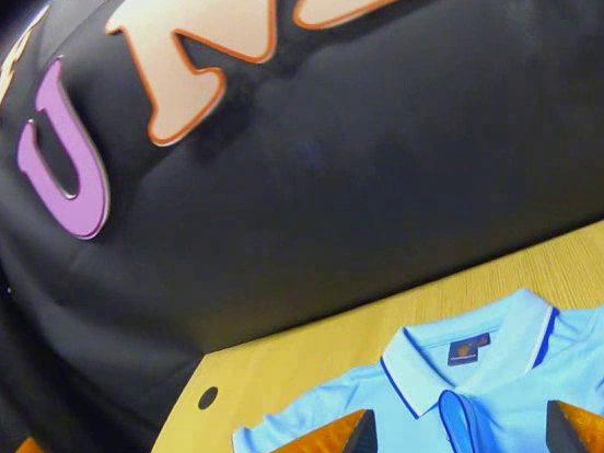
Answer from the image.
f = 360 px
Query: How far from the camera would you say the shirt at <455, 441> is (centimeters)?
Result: Close to 17.2 cm.
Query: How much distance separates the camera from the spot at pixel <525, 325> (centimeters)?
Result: Close to 23.0 cm.
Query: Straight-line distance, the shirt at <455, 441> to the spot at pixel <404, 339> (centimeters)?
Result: About 14.2 cm.
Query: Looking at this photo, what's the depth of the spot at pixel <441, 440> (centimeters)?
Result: Close to 19.1 cm.
